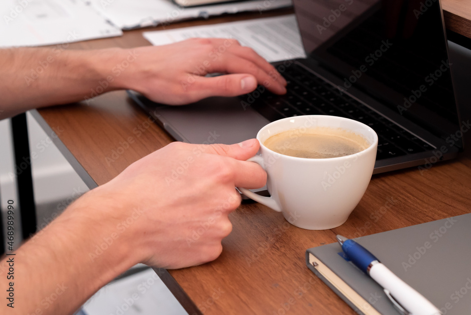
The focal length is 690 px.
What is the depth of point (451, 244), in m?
0.487
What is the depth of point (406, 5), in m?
0.599
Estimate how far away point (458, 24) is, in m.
0.575
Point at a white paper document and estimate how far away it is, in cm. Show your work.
Location: (247, 35)
Opposite edges: (144, 32), (300, 38)
Size in pixels = sqrt((300 - 144)**2 + (38 - 32)**2) = 156 px
Real size ~ 20.1 cm
Distance = focal length * real size / size in pixels = 690 * 20.1 / 156 = 88.9 cm
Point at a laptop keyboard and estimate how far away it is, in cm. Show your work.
Location: (335, 104)
Opposite edges: (247, 95), (431, 148)
Size in pixels = sqrt((431 - 247)**2 + (148 - 95)**2) = 191 px
Real size ~ 18.7 cm
Distance = focal length * real size / size in pixels = 690 * 18.7 / 191 = 67.6 cm
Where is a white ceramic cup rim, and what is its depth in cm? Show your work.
Location: (320, 117)
Opposite edges: (256, 136), (377, 137)
Size in pixels = sqrt((377 - 256)**2 + (137 - 136)**2) = 121 px
Real size ~ 8.9 cm
Distance = focal length * real size / size in pixels = 690 * 8.9 / 121 = 50.8 cm
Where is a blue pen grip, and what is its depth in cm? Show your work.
Location: (358, 254)
Opposite edges: (344, 242), (369, 265)
Size in pixels = sqrt((369 - 344)**2 + (265 - 242)**2) = 34 px
Real size ~ 2.3 cm
Distance = focal length * real size / size in pixels = 690 * 2.3 / 34 = 46.7 cm
